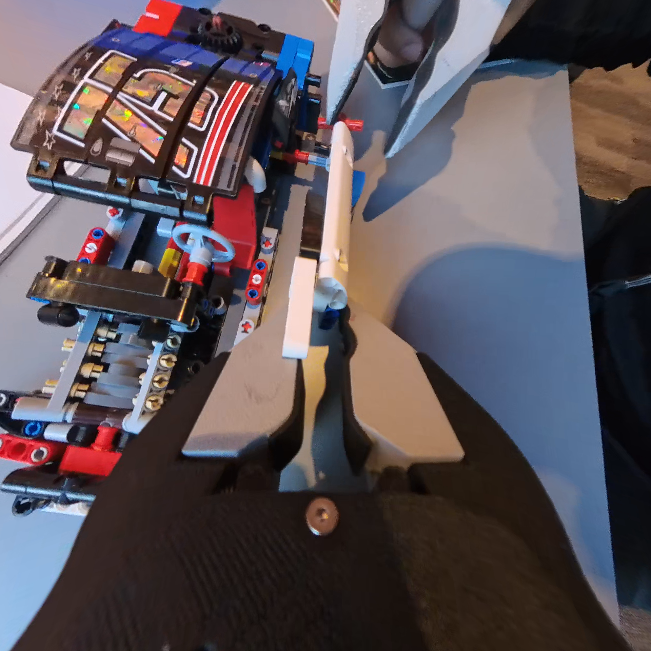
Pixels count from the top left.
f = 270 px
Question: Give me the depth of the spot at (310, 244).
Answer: Around 4.4 in.

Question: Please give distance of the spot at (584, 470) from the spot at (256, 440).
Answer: Estimated: 7.5 in.

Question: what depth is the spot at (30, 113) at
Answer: The camera is 3.7 in from the spot at (30, 113).

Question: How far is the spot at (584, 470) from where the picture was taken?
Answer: Looks like 6.0 in.

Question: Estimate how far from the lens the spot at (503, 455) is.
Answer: That's 2.5 in.

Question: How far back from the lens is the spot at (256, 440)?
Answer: Its depth is about 2.6 in.

